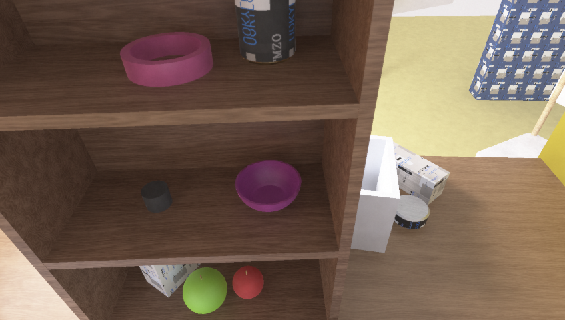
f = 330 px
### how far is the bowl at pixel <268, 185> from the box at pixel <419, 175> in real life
Best guess: 44cm.

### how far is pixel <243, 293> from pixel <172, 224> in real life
Best guess: 21cm.

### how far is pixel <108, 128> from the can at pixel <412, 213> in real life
Best guess: 65cm.

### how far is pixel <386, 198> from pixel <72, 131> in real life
Best guess: 55cm.

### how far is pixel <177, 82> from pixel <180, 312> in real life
Best guess: 47cm.

